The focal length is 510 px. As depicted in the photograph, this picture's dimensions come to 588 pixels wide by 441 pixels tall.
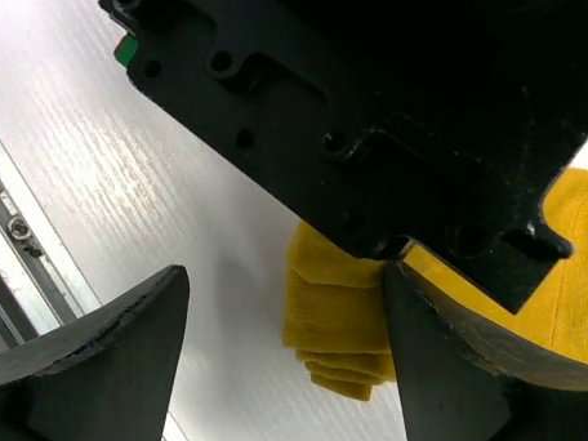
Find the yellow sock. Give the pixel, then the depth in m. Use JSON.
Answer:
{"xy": [333, 313], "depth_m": 0.153}

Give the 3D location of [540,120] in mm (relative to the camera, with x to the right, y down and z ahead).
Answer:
(28, -11, 56)

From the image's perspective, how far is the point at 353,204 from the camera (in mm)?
68

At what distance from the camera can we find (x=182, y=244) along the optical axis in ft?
0.578

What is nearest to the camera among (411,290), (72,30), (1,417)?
(1,417)

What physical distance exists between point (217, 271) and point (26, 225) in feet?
0.217

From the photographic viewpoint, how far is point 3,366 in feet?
0.256

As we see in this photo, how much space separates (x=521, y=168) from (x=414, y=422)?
2.98 inches

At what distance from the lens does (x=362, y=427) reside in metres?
0.187

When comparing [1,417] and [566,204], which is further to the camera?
[566,204]

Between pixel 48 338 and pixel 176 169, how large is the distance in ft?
0.294

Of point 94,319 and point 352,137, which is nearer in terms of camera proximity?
point 352,137

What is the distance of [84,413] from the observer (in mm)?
81

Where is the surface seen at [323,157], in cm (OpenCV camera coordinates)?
(0.4, -0.8, 6.6)

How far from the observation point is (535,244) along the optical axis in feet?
0.200

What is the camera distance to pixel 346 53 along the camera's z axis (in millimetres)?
63

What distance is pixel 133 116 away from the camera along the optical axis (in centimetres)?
17.1

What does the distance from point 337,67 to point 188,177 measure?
11.8cm
